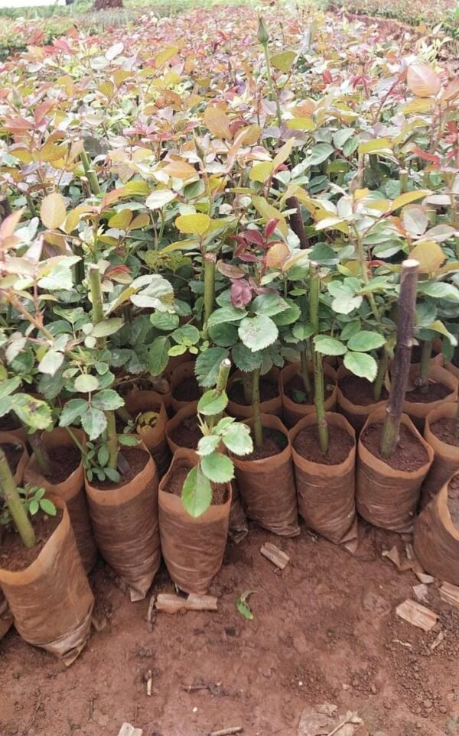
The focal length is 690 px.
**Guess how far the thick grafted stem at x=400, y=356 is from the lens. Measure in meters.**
0.746 meters

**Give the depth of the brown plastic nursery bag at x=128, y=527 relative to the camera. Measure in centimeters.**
83.3 centimeters

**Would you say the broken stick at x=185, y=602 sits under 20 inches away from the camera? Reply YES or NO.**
NO

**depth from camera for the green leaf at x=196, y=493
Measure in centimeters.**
65.3 centimeters

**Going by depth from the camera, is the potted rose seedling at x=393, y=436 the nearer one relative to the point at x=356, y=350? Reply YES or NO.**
NO

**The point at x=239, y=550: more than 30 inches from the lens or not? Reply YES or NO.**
YES

